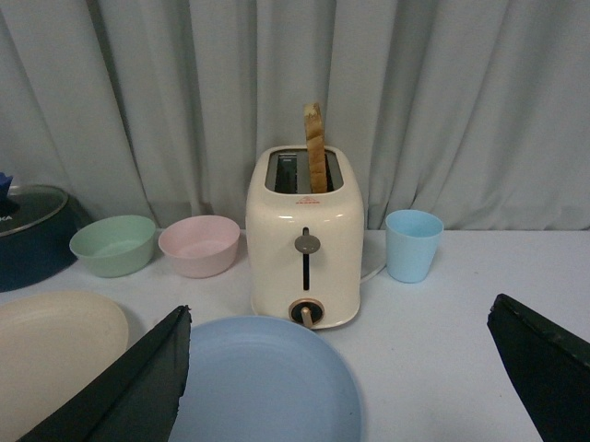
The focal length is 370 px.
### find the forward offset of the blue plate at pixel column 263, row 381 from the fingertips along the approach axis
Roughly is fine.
approximately 17 cm

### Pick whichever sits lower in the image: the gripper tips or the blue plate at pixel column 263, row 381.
the blue plate at pixel column 263, row 381

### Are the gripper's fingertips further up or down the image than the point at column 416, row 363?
up

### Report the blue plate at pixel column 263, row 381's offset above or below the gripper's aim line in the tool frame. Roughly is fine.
25 cm down

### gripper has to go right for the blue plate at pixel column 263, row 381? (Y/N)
N

